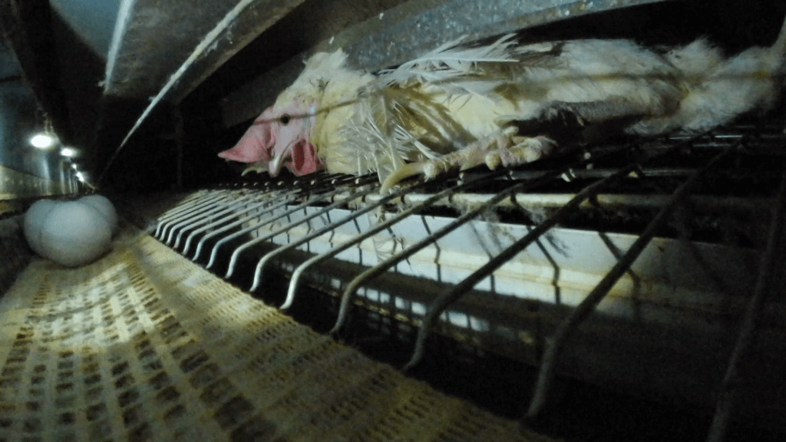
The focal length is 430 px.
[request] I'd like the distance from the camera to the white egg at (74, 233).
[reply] Approximately 275mm.
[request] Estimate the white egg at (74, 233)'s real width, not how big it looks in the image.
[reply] Approximately 45mm.
